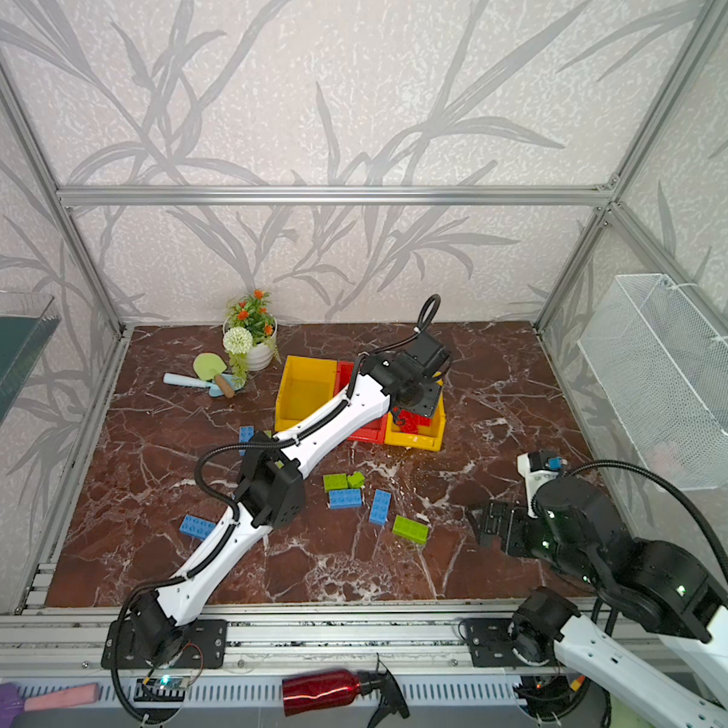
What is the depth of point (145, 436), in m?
1.02
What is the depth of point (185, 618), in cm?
64.4
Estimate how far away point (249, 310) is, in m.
1.04
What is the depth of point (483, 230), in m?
1.06
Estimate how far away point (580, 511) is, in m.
0.49
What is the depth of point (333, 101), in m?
0.84
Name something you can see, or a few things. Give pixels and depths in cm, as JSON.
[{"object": "blue brick upright", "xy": [380, 504], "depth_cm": 89.7}, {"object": "potted plant orange flowers", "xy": [250, 335], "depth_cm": 101.0}, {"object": "green toy shovel", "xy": [208, 367], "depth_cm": 113.9}, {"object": "red spray bottle", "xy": [350, 685], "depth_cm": 68.1}, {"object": "blue brick", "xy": [341, 498], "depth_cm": 90.5}, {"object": "green brick", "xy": [413, 531], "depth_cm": 85.9}]
